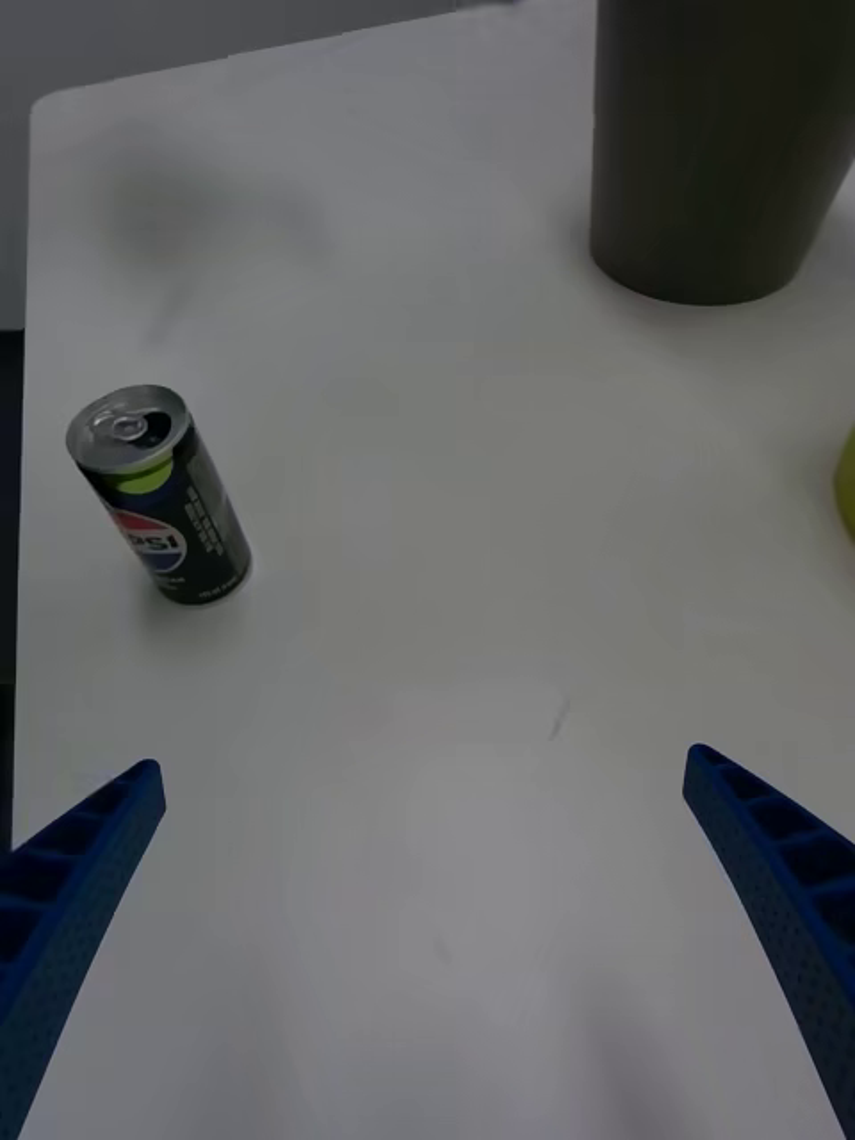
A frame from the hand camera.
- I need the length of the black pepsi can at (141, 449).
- approximately 10.9 centimetres
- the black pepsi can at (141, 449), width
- approximately 4.8 centimetres
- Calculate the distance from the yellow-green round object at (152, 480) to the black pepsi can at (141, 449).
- approximately 1.3 centimetres
